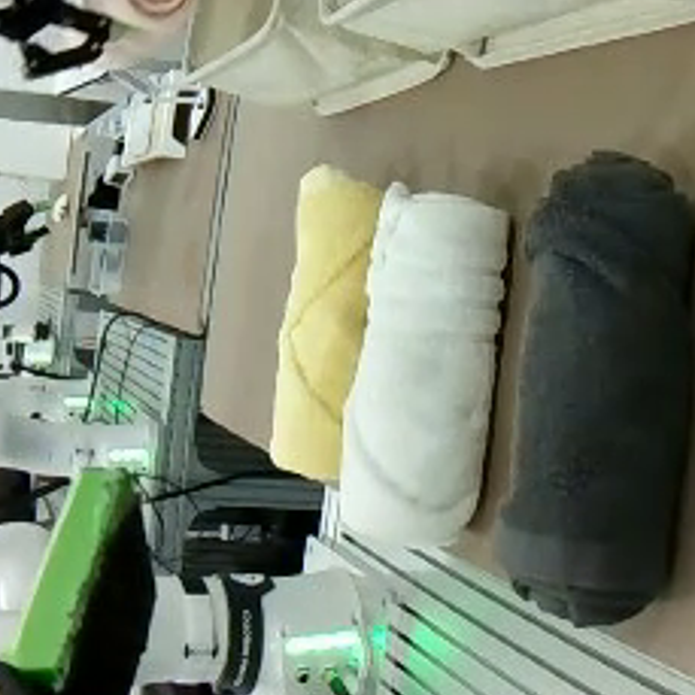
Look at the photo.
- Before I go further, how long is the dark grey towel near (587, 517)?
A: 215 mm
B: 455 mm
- A
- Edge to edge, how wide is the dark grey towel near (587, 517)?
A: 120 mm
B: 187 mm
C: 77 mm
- C
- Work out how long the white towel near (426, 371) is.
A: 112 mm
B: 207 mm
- B
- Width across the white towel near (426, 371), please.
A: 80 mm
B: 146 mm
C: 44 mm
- A
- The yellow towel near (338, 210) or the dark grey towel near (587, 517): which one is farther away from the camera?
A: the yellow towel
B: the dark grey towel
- A
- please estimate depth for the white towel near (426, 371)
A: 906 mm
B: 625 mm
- B
